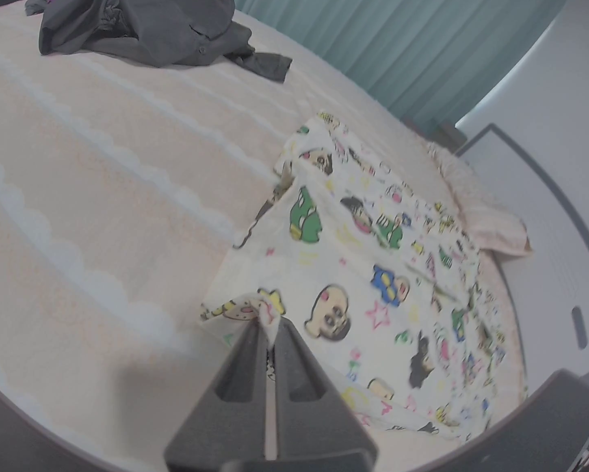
(1) Distance, the point at (365, 57) to the point at (279, 339) (centimeters)? Round it.
Solution: 166 cm
(2) how far is the point at (146, 35) from the point at (263, 181) in real life
Answer in centimeters. Round it.
Solution: 23 cm
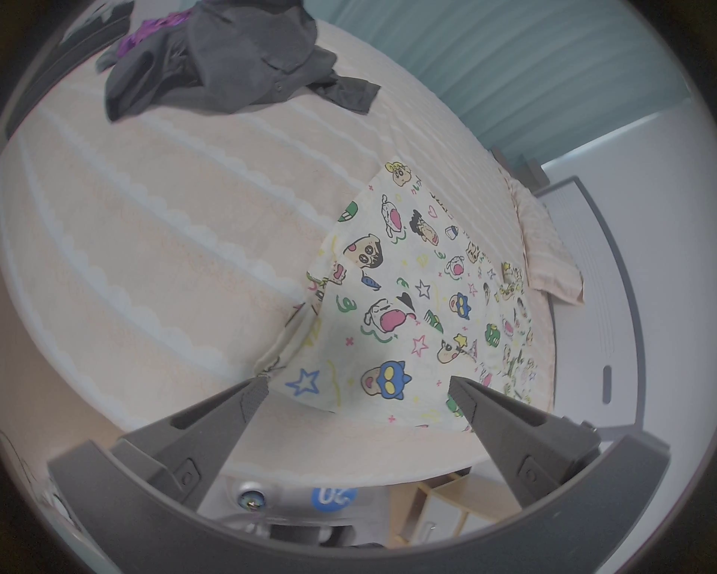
(3) Distance, the point at (249, 382) to the point at (285, 328) (centimeters)? Round it.
Solution: 5 cm
(4) how far is the point at (232, 343) from the point at (271, 317) in real life
Answer in centimeters. Round it.
Solution: 4 cm
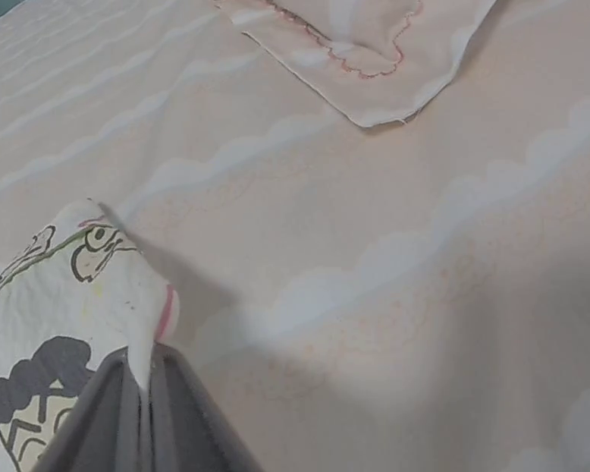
(5) Distance, the point at (187, 313) to the point at (232, 265) (centimeters)? Round it.
Solution: 2 cm
(6) how far is the point at (214, 336) from the point at (485, 92) in real life
Answer in centimeters. Round it.
Solution: 15 cm
